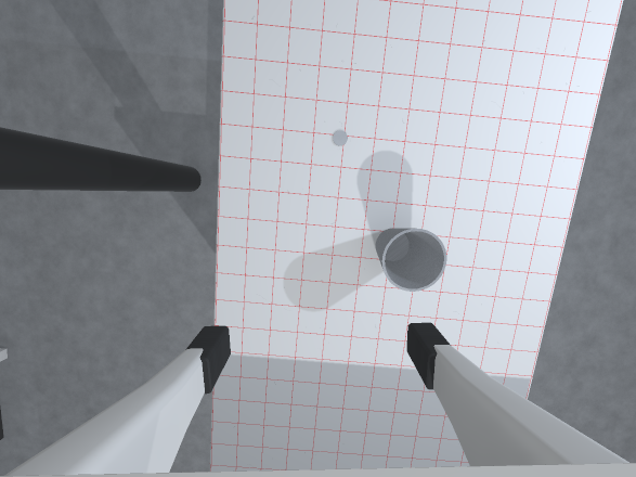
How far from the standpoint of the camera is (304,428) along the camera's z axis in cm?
45.6

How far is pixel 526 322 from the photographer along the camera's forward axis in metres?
0.426

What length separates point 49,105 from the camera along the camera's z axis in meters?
0.998

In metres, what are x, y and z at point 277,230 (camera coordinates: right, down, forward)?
(-0.057, -0.011, 0.406)

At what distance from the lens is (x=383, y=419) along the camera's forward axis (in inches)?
17.82

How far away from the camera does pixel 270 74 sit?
374mm

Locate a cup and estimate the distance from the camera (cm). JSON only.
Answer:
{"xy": [411, 257], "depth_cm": 39.0}

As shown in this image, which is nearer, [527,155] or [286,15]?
[286,15]

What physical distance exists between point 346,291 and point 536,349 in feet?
1.017

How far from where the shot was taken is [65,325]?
1.124 metres

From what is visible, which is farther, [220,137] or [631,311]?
[631,311]

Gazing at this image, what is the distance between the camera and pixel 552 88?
375 mm

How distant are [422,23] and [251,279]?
1.333 feet

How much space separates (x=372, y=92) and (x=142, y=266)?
3.489ft

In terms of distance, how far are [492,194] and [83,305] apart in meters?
1.391

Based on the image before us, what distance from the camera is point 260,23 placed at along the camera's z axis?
0.365 metres

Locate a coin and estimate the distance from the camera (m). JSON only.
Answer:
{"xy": [340, 138], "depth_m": 0.384}

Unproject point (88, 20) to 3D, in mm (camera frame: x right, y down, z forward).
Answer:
(-754, -717, 956)

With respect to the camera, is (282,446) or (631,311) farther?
(631,311)
